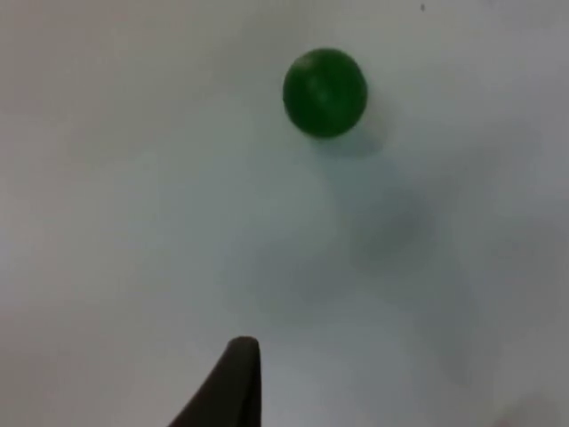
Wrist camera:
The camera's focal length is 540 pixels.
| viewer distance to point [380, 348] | 0.28 m |
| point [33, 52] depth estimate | 0.31 m |
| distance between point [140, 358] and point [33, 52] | 0.18 m |
